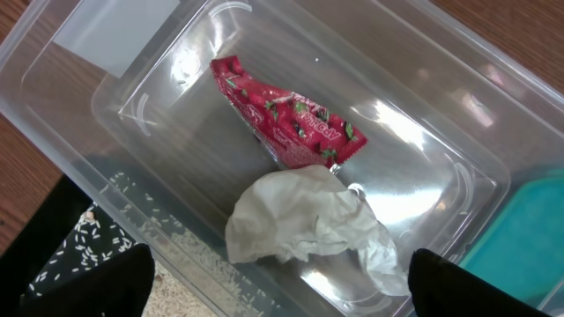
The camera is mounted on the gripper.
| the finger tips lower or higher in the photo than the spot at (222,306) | higher |
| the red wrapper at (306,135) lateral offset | right: 1.8 cm |
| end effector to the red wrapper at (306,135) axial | 13.3 cm |
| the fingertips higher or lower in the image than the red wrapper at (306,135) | lower |
